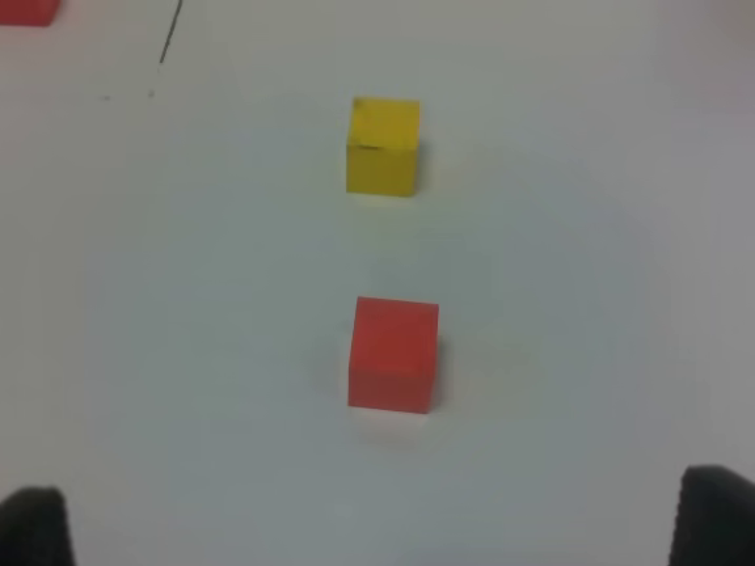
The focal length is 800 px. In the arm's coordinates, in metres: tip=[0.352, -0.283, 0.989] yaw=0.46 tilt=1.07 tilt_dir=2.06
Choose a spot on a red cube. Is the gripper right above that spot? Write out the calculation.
Red cube: pixel (392, 354)
Spot straight below the gripper: below the picture
Offset right in the picture ≈ 0.021 m
Offset up in the picture ≈ 0.165 m
Picture right, in the arm's axes = (cos(yaw), sin(yaw)) = (cos(0.46), sin(0.46)) = (0.896, 0.444)
Picture up, in the arm's axes = (-sin(yaw), cos(yaw)) = (-0.444, 0.896)
Move = offset right * picture right + offset up * picture up = 0.021 * (0.896, 0.444) + 0.165 * (-0.444, 0.896) = (-0.054, 0.157) m
Goal = tip + move = (0.352, -0.283) + (-0.054, 0.157) = (0.298, -0.126) m
Distance to move = sqrt((-0.054)^2 + 0.157^2) = 0.166 m
Lined up (within 0.02 m)? 0.166 >= 0.02, so no
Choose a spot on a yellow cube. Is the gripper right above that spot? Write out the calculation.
Yellow cube: pixel (384, 147)
Spot straight below the gripper: below the picture
Offset right in the picture ≈ 0.025 m
Offset up in the picture ≈ 0.303 m
Picture right, in the arm's axes = (cos(yaw), sin(yaw)) = (cos(0.46), sin(0.46)) = (0.896, 0.444)
Picture up, in the arm's axes = (-sin(yaw), cos(yaw)) = (-0.444, 0.896)
Move = offset right * picture right + offset up * picture up = 0.025 * (0.896, 0.444) + 0.303 * (-0.444, 0.896) = (-0.112, 0.283) m
Goal = tip + move = (0.352, -0.283) + (-0.112, 0.283) = (0.240, 0.000) m
Distance to move = sqrt((-0.112)^2 + 0.283^2) = 0.304 m
Lined up (within 0.02 m)? 0.304 >= 0.02, so no
